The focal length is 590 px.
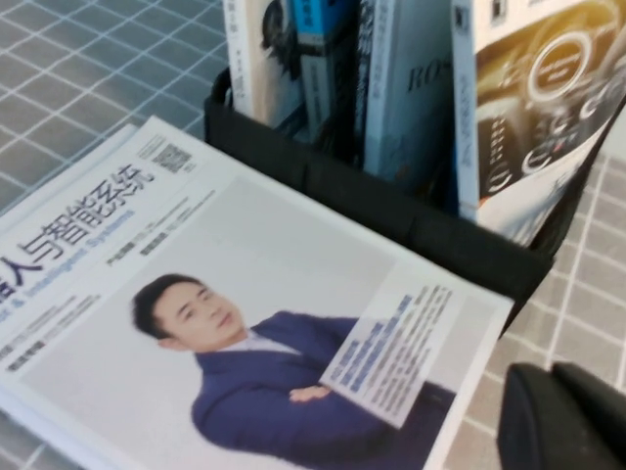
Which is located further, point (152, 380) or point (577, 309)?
point (577, 309)

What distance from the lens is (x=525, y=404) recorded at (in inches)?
4.07

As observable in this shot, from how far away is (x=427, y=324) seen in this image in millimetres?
371

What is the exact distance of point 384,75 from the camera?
37.8 centimetres

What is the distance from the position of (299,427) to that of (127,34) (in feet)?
1.524

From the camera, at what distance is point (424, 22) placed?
0.364 meters

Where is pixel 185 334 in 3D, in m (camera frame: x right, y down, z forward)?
(-0.073, 0.050, 0.345)

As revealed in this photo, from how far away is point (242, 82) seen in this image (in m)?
0.398

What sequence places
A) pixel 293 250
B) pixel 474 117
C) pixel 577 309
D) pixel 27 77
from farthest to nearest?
pixel 27 77 → pixel 577 309 → pixel 293 250 → pixel 474 117

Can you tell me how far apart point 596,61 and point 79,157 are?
15.22 inches

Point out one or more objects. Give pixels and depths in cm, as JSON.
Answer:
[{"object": "stand", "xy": [391, 210], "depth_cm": 39.2}]

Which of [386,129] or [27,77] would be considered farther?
[27,77]

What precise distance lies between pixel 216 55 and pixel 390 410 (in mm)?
425

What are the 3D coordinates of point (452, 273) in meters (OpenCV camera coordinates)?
(0.096, 0.018, 0.402)

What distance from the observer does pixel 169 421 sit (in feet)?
1.025

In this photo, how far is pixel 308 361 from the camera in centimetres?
34.5

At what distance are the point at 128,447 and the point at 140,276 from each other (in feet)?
0.348

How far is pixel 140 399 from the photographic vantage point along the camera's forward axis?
317 millimetres
